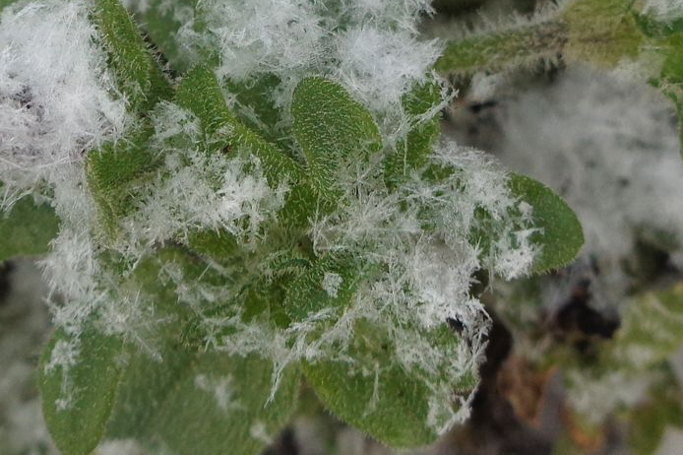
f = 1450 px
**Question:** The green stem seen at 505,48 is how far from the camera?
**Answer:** 7.2 in

